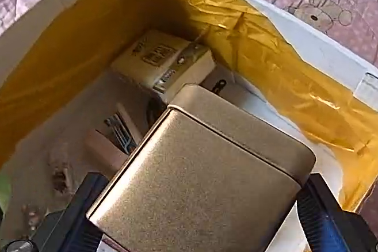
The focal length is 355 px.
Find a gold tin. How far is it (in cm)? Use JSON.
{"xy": [204, 209], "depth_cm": 8.7}
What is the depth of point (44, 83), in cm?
26.0
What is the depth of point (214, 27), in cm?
25.4
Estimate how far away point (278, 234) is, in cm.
24.0
